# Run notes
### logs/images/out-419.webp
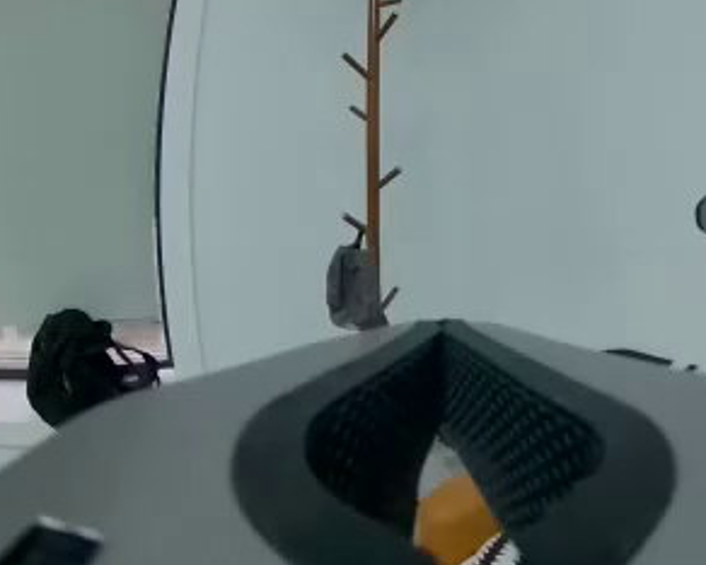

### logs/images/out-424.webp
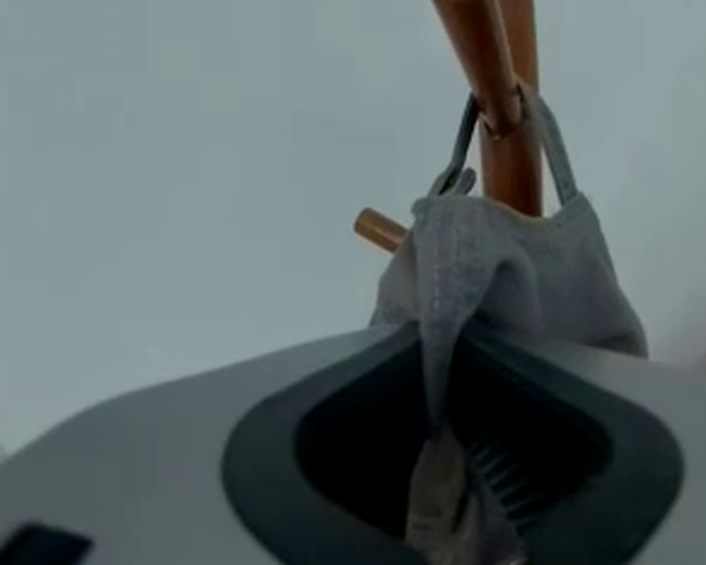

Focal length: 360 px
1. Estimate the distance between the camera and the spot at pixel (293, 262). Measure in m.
Around 0.614 metres.
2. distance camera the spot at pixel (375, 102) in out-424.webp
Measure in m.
Around 0.547 metres.
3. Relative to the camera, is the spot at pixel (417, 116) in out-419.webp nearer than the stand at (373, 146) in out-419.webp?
Nope.
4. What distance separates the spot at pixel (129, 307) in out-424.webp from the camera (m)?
Around 0.524 metres.
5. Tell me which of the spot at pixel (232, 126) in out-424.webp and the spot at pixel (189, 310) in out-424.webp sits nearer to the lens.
The spot at pixel (232, 126) in out-424.webp.
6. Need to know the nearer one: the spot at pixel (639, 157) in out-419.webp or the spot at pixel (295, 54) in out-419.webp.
The spot at pixel (639, 157) in out-419.webp.
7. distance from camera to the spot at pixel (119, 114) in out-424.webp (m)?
Around 0.409 metres.
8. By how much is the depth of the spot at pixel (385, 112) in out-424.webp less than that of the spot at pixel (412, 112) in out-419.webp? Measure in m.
0.629 metres.
